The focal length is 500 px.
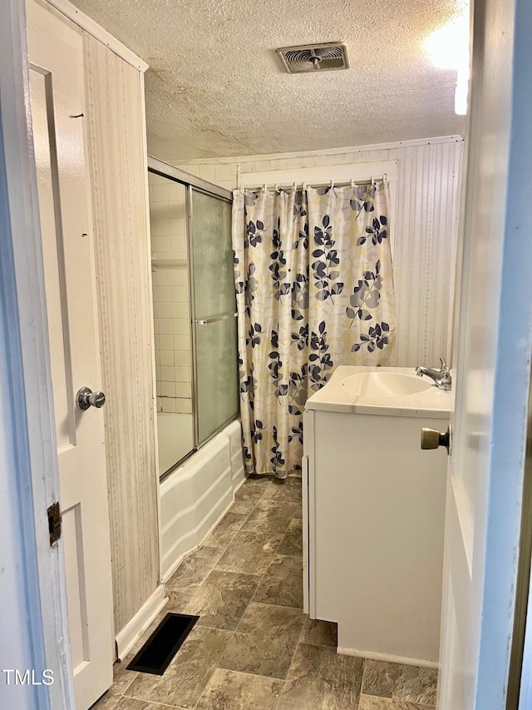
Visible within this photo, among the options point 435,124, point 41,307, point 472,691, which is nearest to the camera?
point 472,691

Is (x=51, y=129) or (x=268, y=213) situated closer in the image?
(x=51, y=129)

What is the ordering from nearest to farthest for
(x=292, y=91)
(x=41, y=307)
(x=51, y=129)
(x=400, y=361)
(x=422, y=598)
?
(x=41, y=307) < (x=51, y=129) < (x=422, y=598) < (x=292, y=91) < (x=400, y=361)

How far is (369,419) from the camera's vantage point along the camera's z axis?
177 cm

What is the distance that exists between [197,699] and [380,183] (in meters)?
2.74

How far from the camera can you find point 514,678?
1.74 feet

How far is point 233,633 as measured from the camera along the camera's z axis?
6.52 feet

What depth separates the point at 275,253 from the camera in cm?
332

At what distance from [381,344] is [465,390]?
2.36m

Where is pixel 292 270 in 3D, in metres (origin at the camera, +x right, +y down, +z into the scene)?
(0.17, -0.54, 3.26)

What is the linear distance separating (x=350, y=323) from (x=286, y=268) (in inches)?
21.4

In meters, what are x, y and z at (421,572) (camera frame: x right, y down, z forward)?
(0.55, 0.77, 1.79)

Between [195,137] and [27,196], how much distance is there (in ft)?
7.74

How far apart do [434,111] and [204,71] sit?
1199 mm

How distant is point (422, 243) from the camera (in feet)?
9.96

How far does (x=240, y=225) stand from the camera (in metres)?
3.32

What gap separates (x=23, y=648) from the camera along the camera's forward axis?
777 mm

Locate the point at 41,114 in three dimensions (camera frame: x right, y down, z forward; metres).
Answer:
(-0.59, -0.63, 1.32)

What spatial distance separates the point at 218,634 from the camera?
1979mm

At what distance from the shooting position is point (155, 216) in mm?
2797

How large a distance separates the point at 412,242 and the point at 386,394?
3.68 feet

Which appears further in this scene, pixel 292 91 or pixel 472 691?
pixel 292 91
